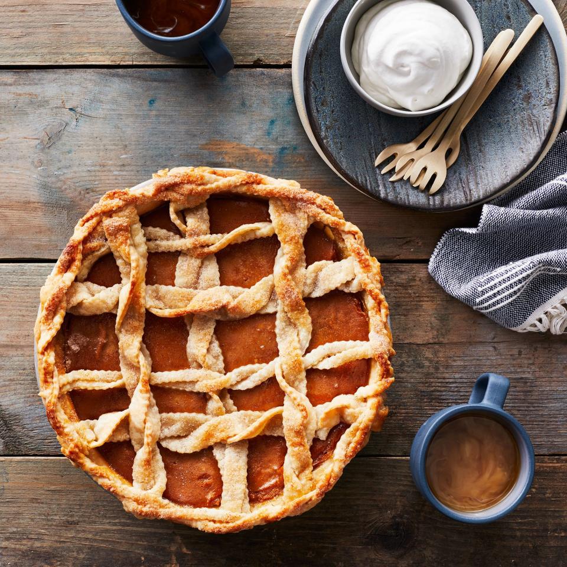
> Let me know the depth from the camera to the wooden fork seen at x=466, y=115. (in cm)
62.7 cm
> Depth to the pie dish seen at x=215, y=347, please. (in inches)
23.4 in
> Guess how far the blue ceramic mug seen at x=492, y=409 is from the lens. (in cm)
59.5 cm
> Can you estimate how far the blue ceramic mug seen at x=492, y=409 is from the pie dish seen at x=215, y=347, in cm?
19.5 cm
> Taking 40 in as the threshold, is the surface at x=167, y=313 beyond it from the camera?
no
